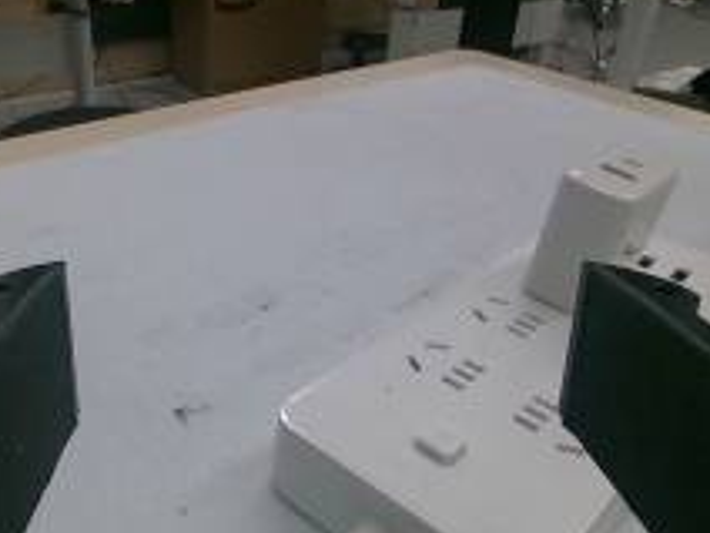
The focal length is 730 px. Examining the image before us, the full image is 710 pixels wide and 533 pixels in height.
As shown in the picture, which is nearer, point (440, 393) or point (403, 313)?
point (440, 393)

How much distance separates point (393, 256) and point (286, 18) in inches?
102.85

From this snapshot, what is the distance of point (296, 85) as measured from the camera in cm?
60.8

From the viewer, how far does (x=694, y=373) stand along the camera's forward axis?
0.086 meters

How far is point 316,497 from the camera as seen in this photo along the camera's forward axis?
0.210m

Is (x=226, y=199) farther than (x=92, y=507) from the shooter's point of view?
Yes

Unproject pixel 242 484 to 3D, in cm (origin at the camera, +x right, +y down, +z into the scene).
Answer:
(-3.6, 6.9, 22.6)

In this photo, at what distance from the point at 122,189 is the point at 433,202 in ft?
0.582

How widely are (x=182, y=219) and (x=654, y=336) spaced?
31.3 cm

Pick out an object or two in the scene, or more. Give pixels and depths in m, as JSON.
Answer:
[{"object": "strip", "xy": [497, 440], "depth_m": 0.215}, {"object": "adapter", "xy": [597, 226], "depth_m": 0.264}]

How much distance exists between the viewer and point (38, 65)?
1818 mm

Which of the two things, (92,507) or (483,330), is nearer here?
(92,507)

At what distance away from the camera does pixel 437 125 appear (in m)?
0.546

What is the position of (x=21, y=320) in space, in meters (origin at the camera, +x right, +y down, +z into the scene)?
(-0.040, 0.006, 0.084)

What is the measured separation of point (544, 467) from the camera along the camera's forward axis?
0.208 meters

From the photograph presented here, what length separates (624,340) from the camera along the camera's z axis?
101 mm

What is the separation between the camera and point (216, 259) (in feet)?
1.132

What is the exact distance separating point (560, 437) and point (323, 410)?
0.070 metres
